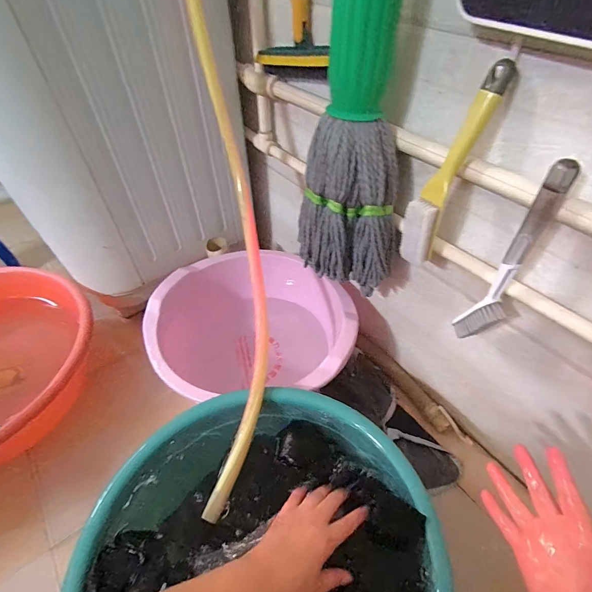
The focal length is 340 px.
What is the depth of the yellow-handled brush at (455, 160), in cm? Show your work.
Opposite edges: (505, 57), (405, 261)
Physical size across the line of sight ≈ 27.3 cm
Size in pixels = sqrt((505 - 405)^2 + (261 - 57)^2) = 227 px
Distance from the camera = focal length * physical size / size in pixels = 340 * 27.3 / 227 = 40.9 cm
